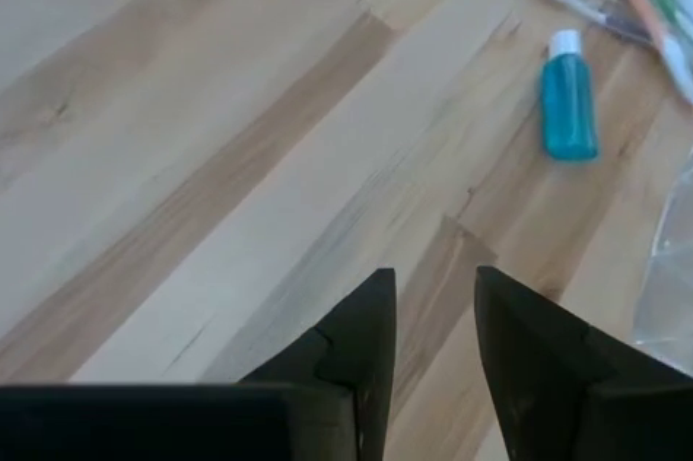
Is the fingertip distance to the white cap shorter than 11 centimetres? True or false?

false

